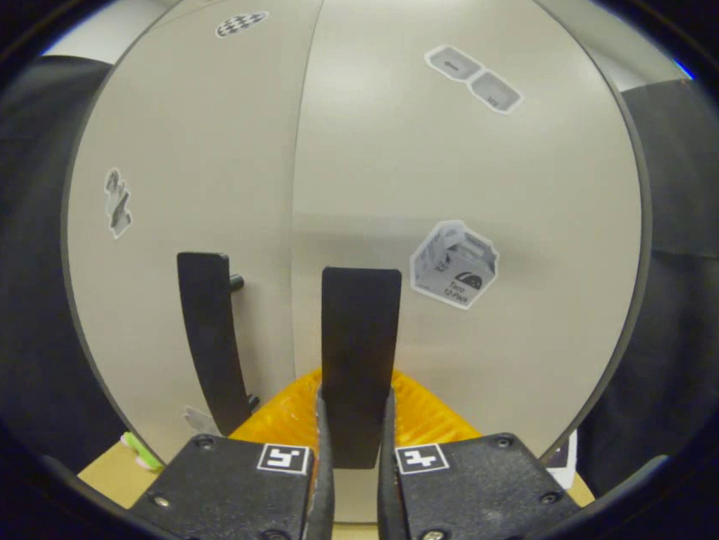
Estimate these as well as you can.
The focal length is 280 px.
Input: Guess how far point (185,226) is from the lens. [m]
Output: That's 0.144 m.
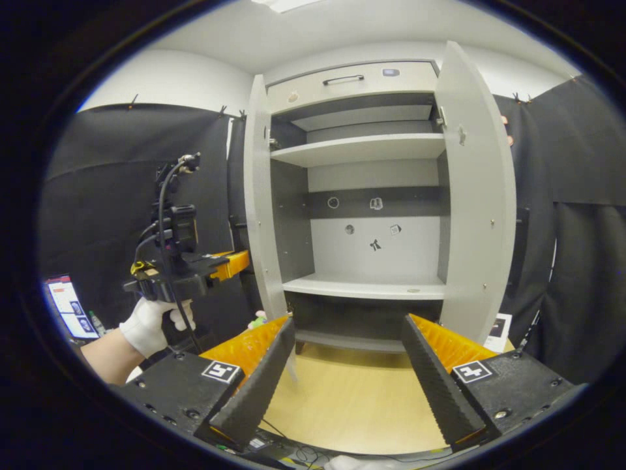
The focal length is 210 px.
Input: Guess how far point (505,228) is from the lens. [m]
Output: That's 0.147 m.
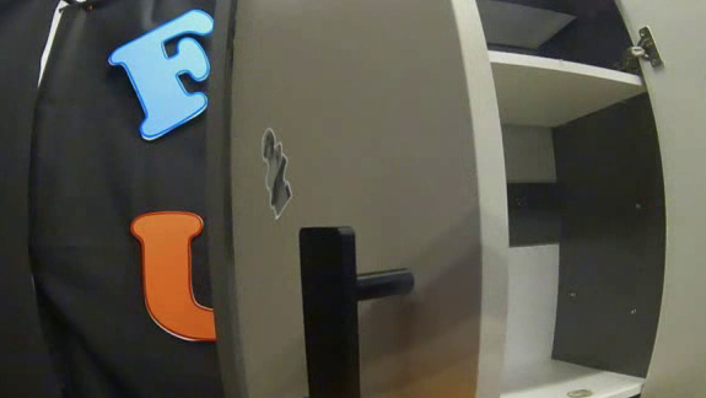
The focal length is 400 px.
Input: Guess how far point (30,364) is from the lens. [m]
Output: That's 0.541 m.
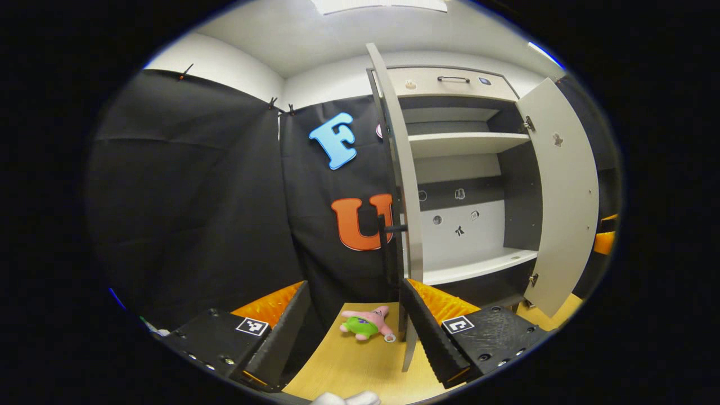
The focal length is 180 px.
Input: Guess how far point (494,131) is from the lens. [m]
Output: That's 0.517 m.
